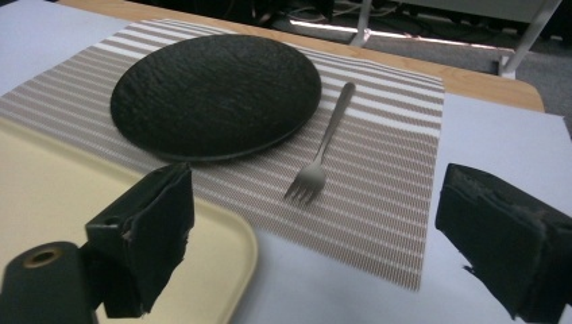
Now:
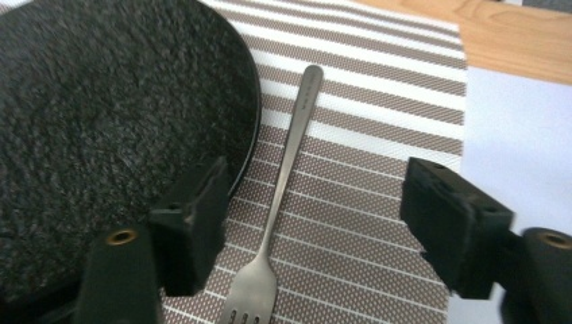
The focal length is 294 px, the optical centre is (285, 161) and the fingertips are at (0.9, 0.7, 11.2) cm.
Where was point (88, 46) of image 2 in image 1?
[222, 61]
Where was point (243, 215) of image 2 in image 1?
[304, 145]
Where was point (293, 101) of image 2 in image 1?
[337, 98]
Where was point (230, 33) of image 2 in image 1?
[303, 59]
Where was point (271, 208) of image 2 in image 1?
[322, 143]
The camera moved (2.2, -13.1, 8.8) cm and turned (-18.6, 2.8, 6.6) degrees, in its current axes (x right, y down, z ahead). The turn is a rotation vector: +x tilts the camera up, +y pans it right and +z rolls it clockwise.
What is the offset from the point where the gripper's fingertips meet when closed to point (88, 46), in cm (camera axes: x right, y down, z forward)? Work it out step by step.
In image 1: (222, 61)
Lens distortion: small
With the camera's turn undone = (222, 61) rotated by (18.6, -2.8, -6.6) degrees = (174, -55)
Disparity in y = -55 − 46 = -101 px
Pixels from centre = -55 − 161 = -216 px
Depth = (focal length × move down − pixels from centre × move ahead) ÷ disparity = (294 × (-13.1) − (-216) × 8.8) ÷ (-101) = (-3851.4 − (-1900.8)) ÷ (-101) = -1950.6 ÷ (-101) = 19.3 cm
Right of the camera ≈ -13.1 cm
Down from the camera ≈ -7.6 cm
From the fingertips = (right, down, depth) − fingertips = (-13.1, -7.6, 19.3) − (0.9, 0.7, 11.2) = (-14.0, -8.3, 8.1) cm
Would the fingertips close on that exact spot? no
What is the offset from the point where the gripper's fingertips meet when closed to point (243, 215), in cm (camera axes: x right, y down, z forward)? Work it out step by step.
In image 1: (304, 145)
Lens distortion: small
With the camera's turn undone = (304, 145) rotated by (18.6, -2.8, -6.6) degrees = (282, 43)
Disparity in y = 43 − 215 = -172 px
Pixels from centre = 43 − 161 = -118 px
Depth = (focal length × move down − pixels from centre × move ahead) ÷ disparity = (294 × (-13.1) − (-118) × 8.8) ÷ (-172) = (-3851.4 − (-1038.4)) ÷ (-172) = -2813 ÷ (-172) = 16.4 cm
Right of the camera = (x − centre x) × depth ÷ focal length = (243 − 285) × 16.4 ÷ 294 = -2.3 cm
Down from the camera = (y − centre y) × depth ÷ focal length = (215 − 161) × 16.4 ÷ 294 = 3.0 cm
From the fingertips = (right, down, depth) − fingertips = (-2.3, 3.0, 16.4) − (0.9, 0.7, 11.2) = (-3.2, 2.3, 5.2) cm
Would the fingertips close on that exact spot? no
